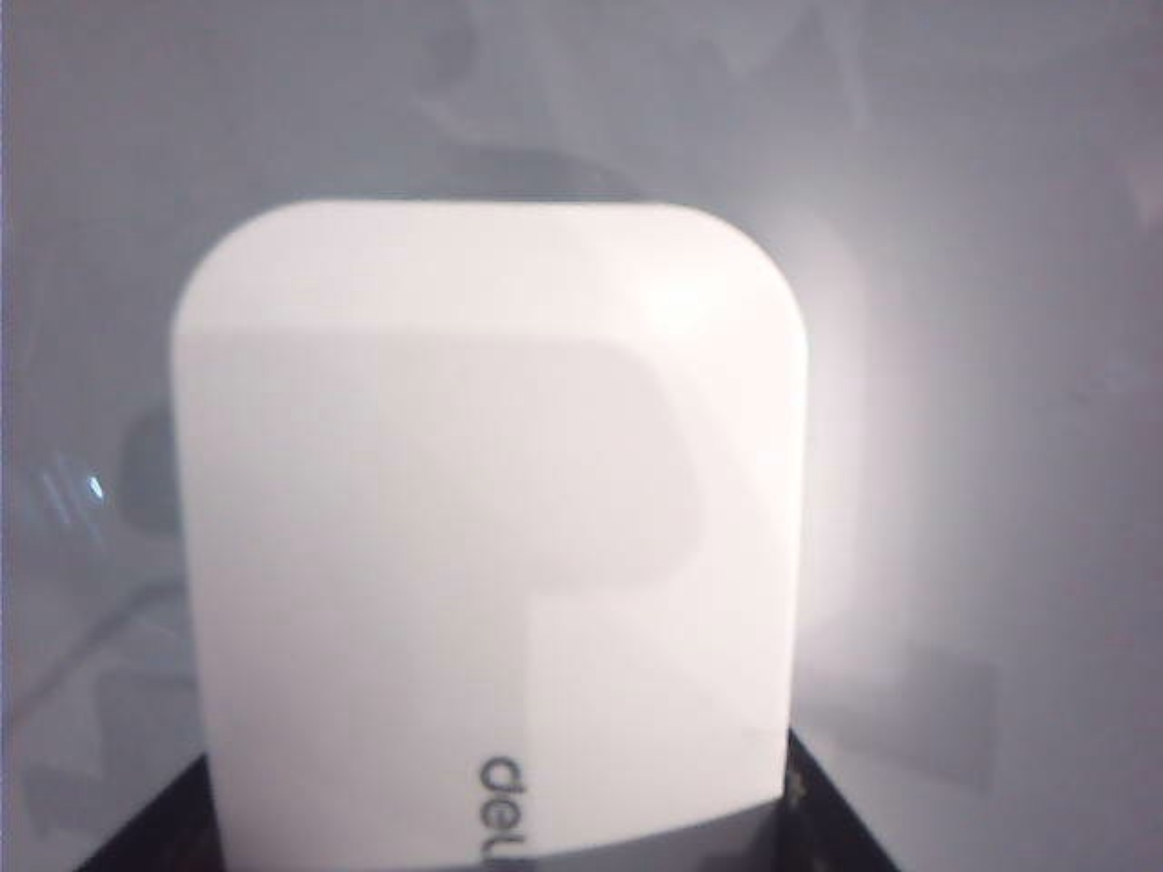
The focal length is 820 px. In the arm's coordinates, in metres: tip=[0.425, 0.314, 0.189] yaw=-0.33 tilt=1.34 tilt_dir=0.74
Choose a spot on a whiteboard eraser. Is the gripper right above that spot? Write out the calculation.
Whiteboard eraser: pixel (493, 545)
Going straight down, the gripper lands at: (514, 754)
Error right in the image ≈ -0.019 m
Error up in the image ≈ 0.019 m
Image right, in the arm's axes = (cos(yaw), sin(yaw)) = (cos(-0.33), sin(-0.33)) = (0.946, -0.324)
Image up, in the arm's axes = (-sin(yaw), cos(yaw)) = (0.324, 0.946)
Move = error right × image right + error up × image up = -0.019 × (0.946, -0.324) + 0.019 × (0.324, 0.946) = (-0.012, 0.024) m
Target = tip + move = (0.425, 0.314) + (-0.012, 0.024) = (0.413, 0.338) m
Distance to move = √((-0.012)² + 0.024²) = 0.027 m
Lined up (within 0.02 m)? 0.027 ≥ 0.02, so no
